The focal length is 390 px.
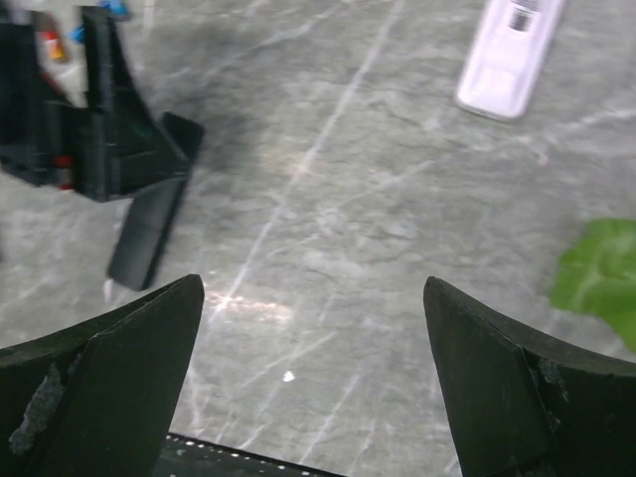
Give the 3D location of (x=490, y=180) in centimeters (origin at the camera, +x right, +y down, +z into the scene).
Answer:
(12.7, -4.3, 29.9)

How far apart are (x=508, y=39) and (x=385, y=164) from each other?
0.122 meters

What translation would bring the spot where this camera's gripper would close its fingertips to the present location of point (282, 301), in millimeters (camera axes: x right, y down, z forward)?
(-30, 35, 174)

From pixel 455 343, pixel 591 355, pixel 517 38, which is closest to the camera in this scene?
pixel 591 355

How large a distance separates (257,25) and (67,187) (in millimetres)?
197

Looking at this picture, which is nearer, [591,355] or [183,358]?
[591,355]

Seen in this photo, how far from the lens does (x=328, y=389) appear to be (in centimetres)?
32.0

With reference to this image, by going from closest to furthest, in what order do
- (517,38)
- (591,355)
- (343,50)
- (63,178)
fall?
(591,355), (63,178), (517,38), (343,50)

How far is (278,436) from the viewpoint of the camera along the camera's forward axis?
327 mm

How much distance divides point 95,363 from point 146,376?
0.025 metres

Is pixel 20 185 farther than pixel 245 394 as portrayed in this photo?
Yes

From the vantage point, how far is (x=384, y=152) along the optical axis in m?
0.309

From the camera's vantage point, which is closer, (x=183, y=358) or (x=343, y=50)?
(x=183, y=358)

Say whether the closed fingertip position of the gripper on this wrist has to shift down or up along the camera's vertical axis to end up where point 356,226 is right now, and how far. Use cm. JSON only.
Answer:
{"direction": "up", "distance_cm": 2.7}

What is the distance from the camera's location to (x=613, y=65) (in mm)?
286

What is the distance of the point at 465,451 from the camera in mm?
104

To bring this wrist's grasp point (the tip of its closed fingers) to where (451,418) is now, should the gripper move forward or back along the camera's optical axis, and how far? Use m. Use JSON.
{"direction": "back", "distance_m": 0.033}

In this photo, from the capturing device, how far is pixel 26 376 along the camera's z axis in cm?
6.3

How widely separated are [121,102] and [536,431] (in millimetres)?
246

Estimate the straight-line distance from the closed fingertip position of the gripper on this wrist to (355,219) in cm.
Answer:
17.0

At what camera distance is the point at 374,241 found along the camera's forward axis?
31.2 cm

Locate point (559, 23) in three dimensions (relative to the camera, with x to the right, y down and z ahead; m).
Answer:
(0.176, -0.160, 0.290)

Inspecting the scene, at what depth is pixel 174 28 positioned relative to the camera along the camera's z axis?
0.329 m

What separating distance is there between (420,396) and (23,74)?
331 millimetres

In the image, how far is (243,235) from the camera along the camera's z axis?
0.326m

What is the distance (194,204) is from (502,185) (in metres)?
0.249

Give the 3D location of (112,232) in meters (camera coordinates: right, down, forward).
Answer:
(-0.187, -0.004, 0.342)
